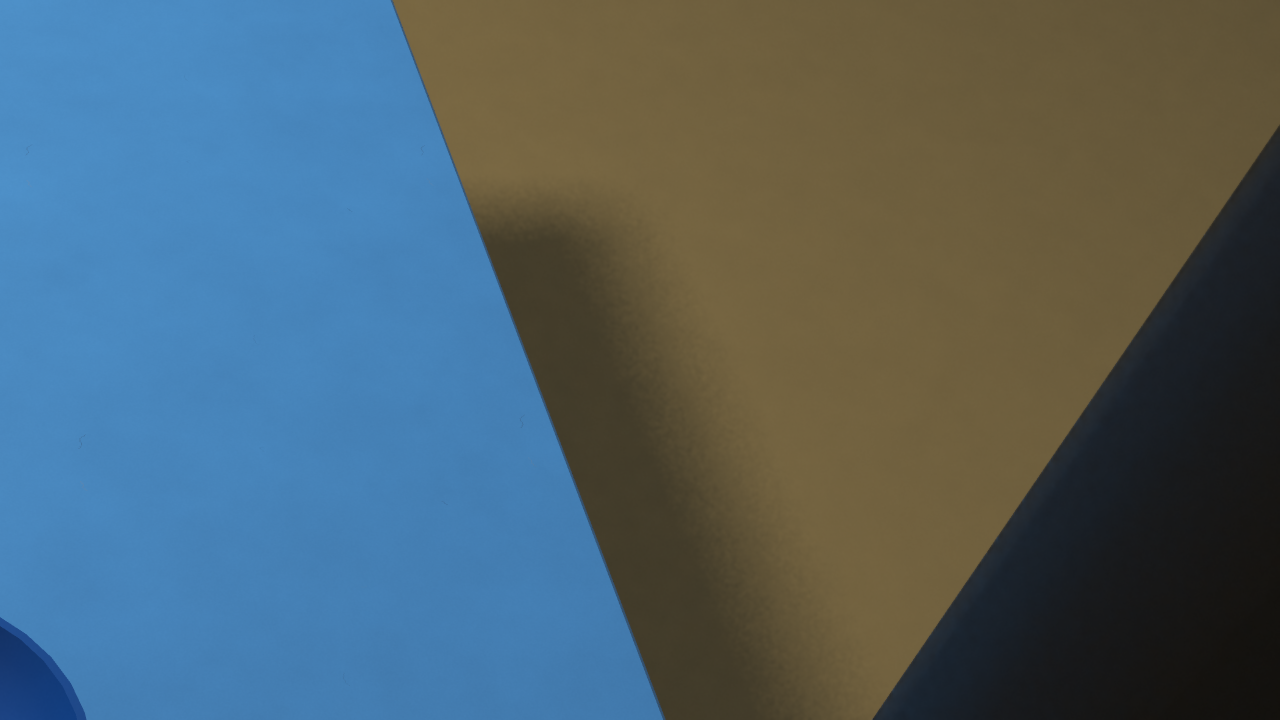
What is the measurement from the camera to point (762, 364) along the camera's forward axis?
2032 mm

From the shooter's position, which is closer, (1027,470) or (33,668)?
(33,668)

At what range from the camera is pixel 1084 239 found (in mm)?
2299

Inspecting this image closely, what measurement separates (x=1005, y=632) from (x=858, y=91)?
2.199 m

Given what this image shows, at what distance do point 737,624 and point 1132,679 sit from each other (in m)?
1.588

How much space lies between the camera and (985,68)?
2.497m

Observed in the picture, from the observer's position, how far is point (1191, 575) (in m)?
0.201

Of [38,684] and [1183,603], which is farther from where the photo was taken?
[38,684]

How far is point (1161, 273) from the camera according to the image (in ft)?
7.504

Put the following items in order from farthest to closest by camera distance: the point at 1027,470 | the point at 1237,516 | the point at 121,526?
the point at 1027,470, the point at 121,526, the point at 1237,516

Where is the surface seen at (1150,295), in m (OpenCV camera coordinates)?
(0.510, -0.064, 2.254)

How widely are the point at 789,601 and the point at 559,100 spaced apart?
0.661 meters

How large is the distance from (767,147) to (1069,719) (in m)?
2.079

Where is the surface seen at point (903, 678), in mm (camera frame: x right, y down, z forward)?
(32, 39, 274)

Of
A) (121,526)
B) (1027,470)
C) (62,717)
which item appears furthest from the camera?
(1027,470)

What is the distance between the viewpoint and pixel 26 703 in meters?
0.765

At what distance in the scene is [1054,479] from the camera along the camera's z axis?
23.0 cm

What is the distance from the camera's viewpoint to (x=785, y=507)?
6.239 ft

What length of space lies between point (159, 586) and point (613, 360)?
1157 mm

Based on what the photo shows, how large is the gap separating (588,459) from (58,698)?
3.739 ft

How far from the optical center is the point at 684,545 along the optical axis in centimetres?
184.0

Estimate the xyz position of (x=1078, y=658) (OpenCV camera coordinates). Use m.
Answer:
(0.042, 0.029, 0.218)
